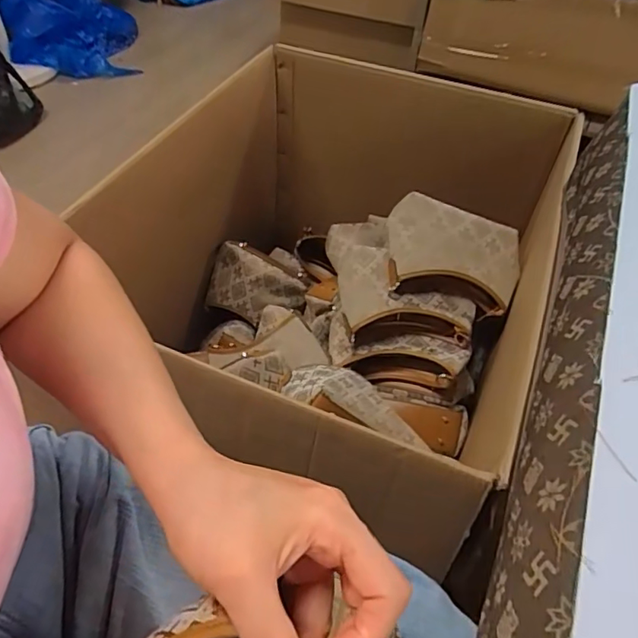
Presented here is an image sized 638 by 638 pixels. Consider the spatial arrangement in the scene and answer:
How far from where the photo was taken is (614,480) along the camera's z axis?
0.310m

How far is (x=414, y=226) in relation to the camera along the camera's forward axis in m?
0.818

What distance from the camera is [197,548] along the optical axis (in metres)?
0.229

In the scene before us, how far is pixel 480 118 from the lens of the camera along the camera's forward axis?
3.216ft

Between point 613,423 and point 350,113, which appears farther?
point 350,113

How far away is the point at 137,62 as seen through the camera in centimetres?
215.2

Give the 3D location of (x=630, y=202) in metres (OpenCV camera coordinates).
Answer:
(0.271, -0.103, 0.472)

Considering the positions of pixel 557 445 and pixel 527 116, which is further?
pixel 527 116

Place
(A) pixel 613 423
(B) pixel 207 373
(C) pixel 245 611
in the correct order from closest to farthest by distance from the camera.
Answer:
(C) pixel 245 611, (A) pixel 613 423, (B) pixel 207 373

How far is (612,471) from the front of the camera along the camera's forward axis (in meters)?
0.314

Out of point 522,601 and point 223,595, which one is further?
point 522,601

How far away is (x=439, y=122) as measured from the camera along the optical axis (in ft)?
3.372

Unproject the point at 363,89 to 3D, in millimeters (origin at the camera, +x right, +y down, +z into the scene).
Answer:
(86, -457, 1042)

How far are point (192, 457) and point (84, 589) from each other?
0.538ft

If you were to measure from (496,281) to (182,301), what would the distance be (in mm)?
643

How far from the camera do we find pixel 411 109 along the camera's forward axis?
1.032 meters

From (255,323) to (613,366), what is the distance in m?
0.775

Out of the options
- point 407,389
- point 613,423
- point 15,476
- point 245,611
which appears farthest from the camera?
point 407,389

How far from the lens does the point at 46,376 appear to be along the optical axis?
0.318 metres

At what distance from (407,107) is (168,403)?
903mm

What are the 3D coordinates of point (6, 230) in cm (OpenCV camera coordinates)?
(-16.7, -4.8, 27.6)

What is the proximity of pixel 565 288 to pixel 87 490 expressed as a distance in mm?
421

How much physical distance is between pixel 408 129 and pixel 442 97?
11.1 centimetres
